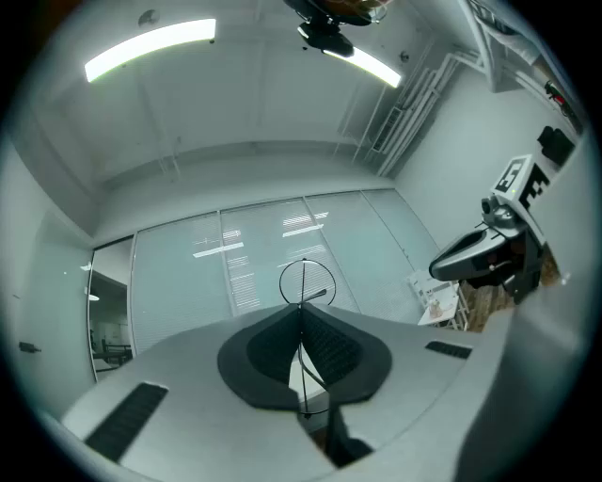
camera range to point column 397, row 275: 159 centimeters.
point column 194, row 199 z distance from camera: 151 centimeters.
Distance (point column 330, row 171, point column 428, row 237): 223 centimeters.
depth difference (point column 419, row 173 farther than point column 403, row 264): 50 centimeters.
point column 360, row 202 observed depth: 214 centimeters.
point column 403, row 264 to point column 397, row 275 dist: 24 centimeters.
